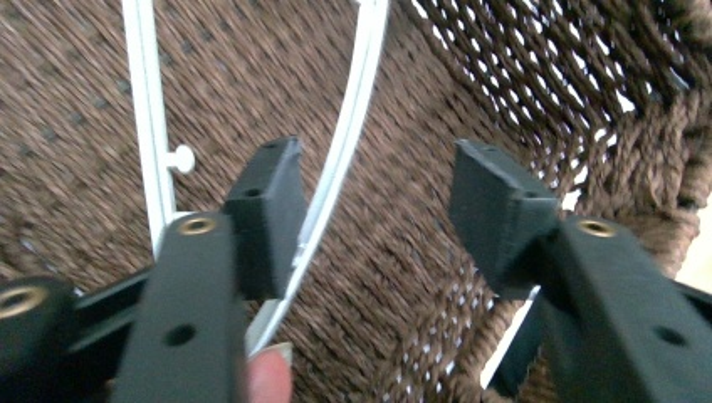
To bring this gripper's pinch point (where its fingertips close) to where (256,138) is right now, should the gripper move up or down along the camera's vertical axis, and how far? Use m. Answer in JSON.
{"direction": "up", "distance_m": 0.028}

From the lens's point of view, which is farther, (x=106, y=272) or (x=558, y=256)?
(x=106, y=272)

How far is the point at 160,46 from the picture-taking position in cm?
17.8

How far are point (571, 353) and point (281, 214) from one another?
68mm

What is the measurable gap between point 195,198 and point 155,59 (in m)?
0.071

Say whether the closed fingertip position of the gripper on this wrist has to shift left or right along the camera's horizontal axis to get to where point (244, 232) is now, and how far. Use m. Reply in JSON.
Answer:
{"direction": "left", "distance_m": 0.030}

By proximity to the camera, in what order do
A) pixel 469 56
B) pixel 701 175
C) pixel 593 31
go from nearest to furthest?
pixel 701 175, pixel 593 31, pixel 469 56

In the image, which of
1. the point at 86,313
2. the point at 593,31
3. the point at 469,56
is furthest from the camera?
the point at 469,56

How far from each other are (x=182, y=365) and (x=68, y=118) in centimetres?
16.2

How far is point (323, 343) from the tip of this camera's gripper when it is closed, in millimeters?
110

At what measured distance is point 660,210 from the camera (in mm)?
149

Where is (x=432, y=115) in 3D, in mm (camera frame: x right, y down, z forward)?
(48, -55, 232)

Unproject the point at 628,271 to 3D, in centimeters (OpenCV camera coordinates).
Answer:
(4.9, 1.2, 6.5)

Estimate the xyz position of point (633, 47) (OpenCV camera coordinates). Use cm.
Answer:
(13.1, -7.3, 17.0)

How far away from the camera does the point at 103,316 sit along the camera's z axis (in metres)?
0.069

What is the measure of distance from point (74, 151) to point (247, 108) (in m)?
0.078

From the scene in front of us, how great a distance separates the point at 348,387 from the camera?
0.606ft

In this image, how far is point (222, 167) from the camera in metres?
0.180

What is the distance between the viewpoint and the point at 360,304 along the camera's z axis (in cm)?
19.4

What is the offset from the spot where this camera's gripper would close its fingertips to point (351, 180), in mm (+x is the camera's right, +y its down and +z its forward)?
(-7, -7, 96)

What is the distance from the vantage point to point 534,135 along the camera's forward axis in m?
0.240

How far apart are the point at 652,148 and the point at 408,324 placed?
0.145 meters

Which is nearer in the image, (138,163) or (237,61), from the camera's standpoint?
(138,163)

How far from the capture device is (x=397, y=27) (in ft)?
0.764

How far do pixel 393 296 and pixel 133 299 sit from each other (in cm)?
14.9

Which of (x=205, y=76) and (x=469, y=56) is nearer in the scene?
(x=205, y=76)

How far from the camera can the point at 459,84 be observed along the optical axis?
0.803 ft
